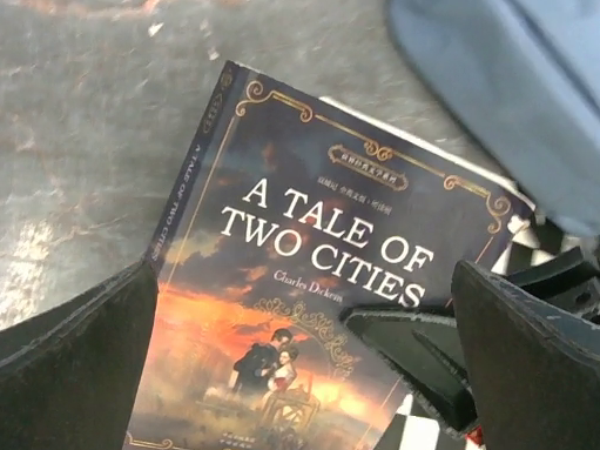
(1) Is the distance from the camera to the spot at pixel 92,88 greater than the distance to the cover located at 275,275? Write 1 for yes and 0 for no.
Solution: 1
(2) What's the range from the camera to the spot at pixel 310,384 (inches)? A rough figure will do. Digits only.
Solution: 11
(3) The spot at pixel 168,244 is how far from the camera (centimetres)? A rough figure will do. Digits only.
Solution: 24
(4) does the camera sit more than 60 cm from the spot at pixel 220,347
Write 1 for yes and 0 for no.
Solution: 0
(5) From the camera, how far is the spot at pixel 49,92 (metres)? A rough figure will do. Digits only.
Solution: 0.36
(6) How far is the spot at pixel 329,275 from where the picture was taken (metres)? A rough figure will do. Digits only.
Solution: 0.25
